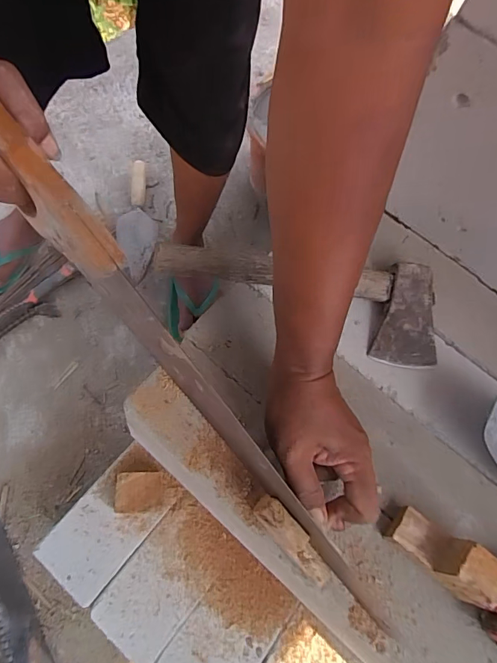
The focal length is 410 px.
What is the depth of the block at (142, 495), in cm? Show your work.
Opposite edges: (114, 492), (164, 492)
Real size ≈ 6.7 cm
Size in the image = 164 - 114 = 50 px
Distance from the camera = focal length × real size / size in the image = 410 × 6.7 / 50 = 54.9 cm
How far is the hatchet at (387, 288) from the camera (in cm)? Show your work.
Opposite edges: (153, 264), (433, 285)
Real size ≈ 30.6 cm
Size in the image = √((433 - 153)² + (285 - 264)²) = 281 px
Distance from the camera = focal length × real size / size in the image = 410 × 30.6 / 281 = 44.6 cm
